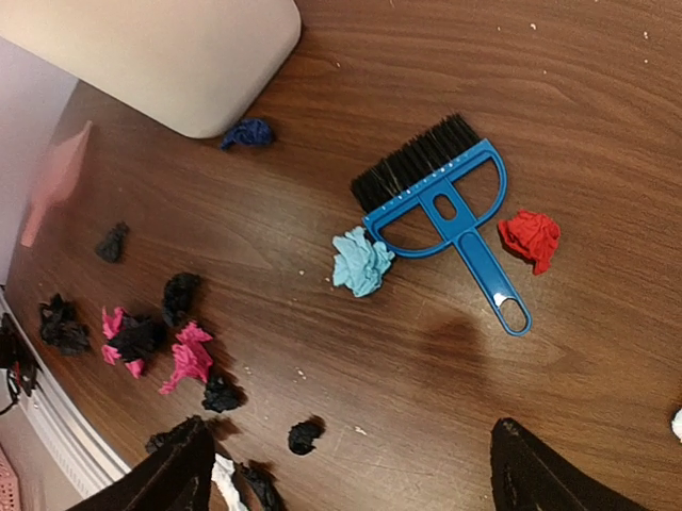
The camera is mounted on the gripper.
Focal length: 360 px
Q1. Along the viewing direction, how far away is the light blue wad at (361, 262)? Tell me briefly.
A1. Maybe 23.6 centimetres.

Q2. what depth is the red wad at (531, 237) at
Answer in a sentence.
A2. It's roughly 19.6 centimetres from the lens.

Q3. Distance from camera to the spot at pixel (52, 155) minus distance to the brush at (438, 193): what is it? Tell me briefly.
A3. by 24.7 centimetres

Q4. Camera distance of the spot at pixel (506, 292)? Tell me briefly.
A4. Somewhere near 21.8 centimetres.

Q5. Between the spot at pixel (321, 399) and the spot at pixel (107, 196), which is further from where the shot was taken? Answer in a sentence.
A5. That would be the spot at pixel (107, 196).

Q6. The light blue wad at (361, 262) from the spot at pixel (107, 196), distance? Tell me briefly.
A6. Close to 35.9 centimetres.

